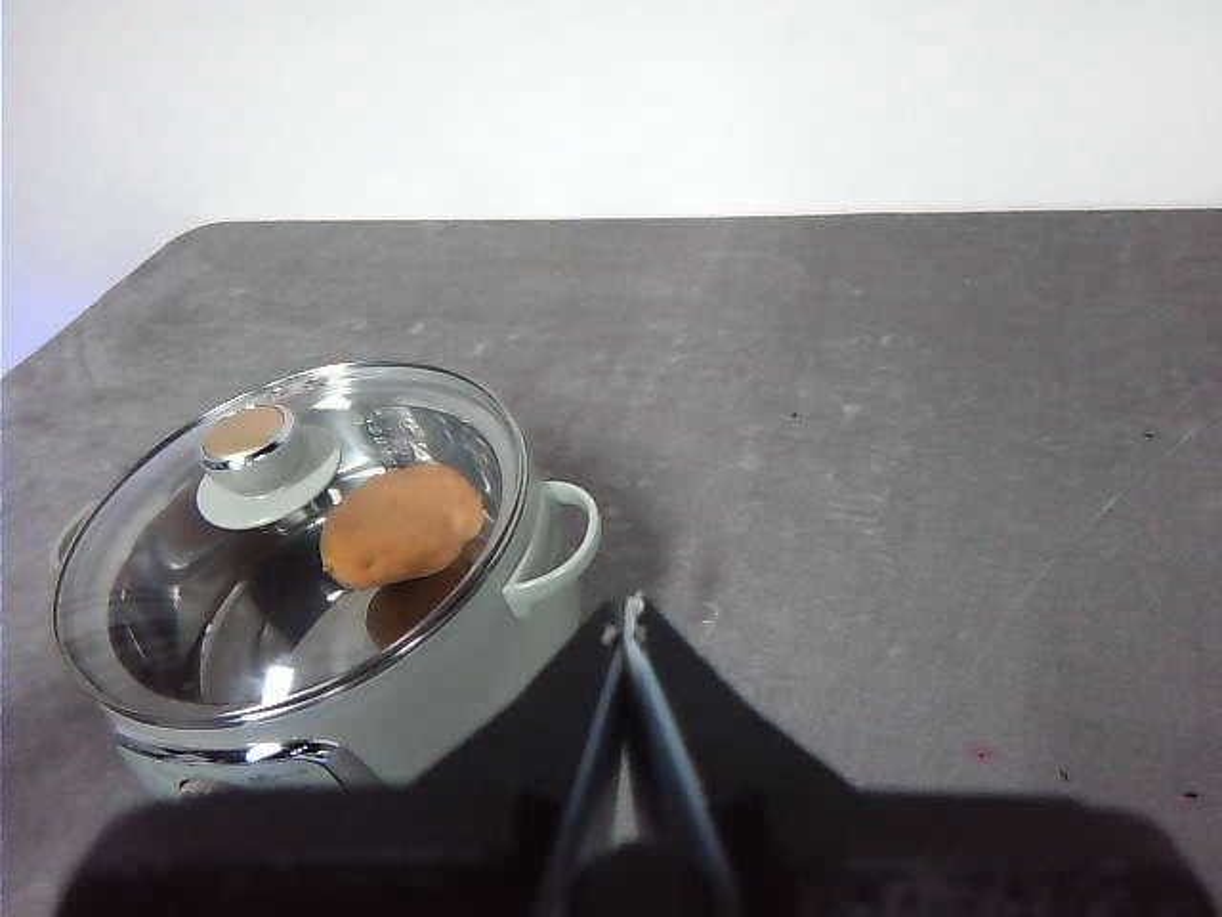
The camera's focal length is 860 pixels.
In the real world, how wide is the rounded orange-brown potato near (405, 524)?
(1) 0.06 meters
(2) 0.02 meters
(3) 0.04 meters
1
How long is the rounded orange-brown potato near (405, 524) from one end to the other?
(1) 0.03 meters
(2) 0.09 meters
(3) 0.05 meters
2
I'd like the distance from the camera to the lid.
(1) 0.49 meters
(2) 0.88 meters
1
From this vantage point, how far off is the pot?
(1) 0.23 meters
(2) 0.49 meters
2
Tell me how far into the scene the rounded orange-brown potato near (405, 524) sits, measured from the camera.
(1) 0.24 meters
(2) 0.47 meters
2
